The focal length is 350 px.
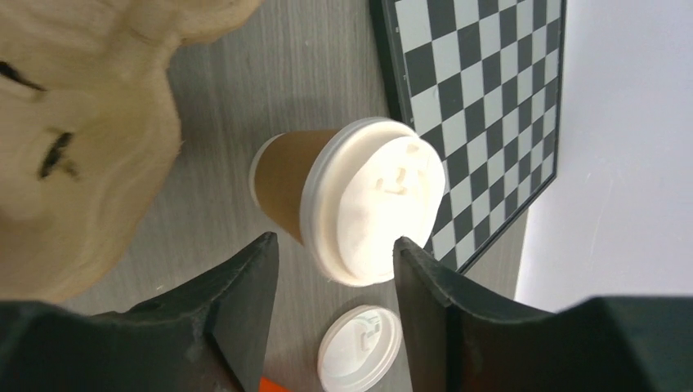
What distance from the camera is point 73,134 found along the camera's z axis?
141 mm

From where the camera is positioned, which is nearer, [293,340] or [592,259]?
[293,340]

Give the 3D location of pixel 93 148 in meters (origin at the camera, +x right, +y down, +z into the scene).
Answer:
(-0.093, -0.020, 0.131)

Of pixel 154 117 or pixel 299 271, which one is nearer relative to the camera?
pixel 154 117

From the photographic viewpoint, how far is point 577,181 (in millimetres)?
522

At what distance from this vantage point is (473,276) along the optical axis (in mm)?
484

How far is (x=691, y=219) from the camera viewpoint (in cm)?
43.8

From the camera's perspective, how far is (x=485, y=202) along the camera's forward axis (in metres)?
0.41

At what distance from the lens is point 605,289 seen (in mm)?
527

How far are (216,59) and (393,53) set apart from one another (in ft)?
0.42

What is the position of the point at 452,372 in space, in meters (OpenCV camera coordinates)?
(0.023, 0.036, 0.073)

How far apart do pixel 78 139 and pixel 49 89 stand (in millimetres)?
21

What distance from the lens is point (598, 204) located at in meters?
0.51

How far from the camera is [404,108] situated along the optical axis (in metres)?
0.28

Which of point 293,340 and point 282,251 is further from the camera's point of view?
point 293,340

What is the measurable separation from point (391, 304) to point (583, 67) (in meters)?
0.42

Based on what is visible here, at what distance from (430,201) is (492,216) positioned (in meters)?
0.27

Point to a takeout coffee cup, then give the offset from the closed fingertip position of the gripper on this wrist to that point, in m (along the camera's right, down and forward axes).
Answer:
(360, 200), offset (0.012, -0.018, 0.015)
